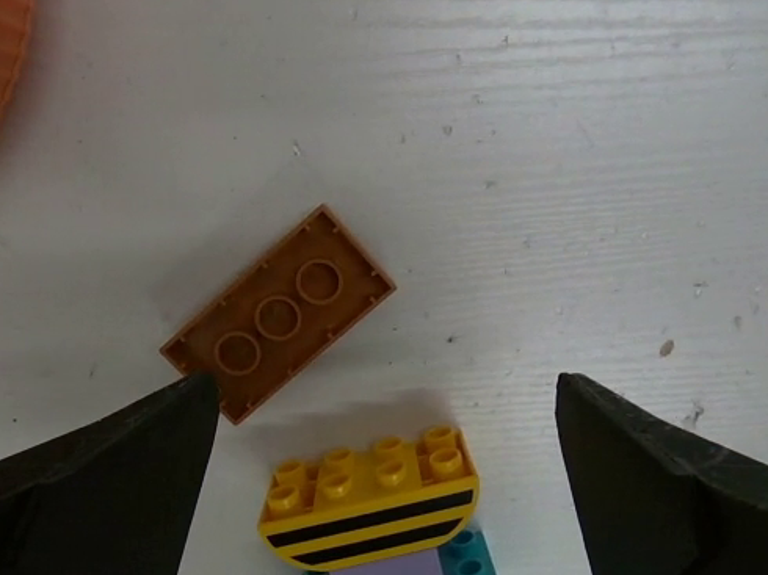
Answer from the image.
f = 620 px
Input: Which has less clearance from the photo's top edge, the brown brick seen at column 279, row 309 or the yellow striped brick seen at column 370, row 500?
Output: the brown brick
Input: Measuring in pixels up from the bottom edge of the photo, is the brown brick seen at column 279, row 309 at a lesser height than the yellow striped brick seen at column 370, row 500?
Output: no
